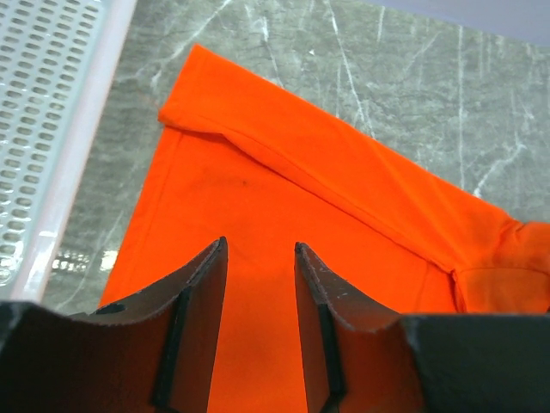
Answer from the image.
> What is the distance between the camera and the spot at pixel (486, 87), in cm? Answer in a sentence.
From the viewpoint of this photo, the spot at pixel (486, 87) is 51.3 centimeters away.
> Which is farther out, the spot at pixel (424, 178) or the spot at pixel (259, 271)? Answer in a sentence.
Of the spot at pixel (424, 178) and the spot at pixel (259, 271), the one farther from the camera is the spot at pixel (424, 178).
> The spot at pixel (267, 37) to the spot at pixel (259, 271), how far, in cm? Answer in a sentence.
In the real scene, the spot at pixel (267, 37) and the spot at pixel (259, 271) are separated by 26.4 centimeters, point to point.
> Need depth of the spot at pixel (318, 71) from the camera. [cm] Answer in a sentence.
The picture puts the spot at pixel (318, 71) at a depth of 40.0 centimeters.
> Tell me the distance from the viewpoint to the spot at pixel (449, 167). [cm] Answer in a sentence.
The distance between the camera and the spot at pixel (449, 167) comes out to 44.7 centimeters.
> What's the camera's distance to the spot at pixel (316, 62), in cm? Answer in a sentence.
The spot at pixel (316, 62) has a depth from the camera of 40.3 centimeters.
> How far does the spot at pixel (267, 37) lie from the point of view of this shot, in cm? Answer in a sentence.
From the look of it, the spot at pixel (267, 37) is 38.4 centimeters from the camera.
